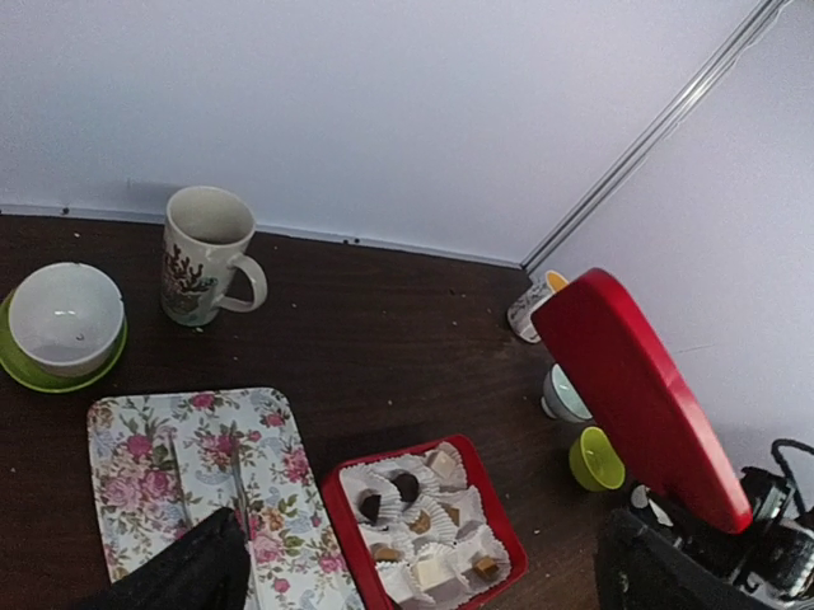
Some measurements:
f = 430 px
If something struck the red lid on its right as seen in the photo, would the red lid move toward the middle or the edge of the frame?
a) the middle
b) the edge

a

Want the red lid closer to the image centre? Push it from which side, right or left?
a) right
b) left

a

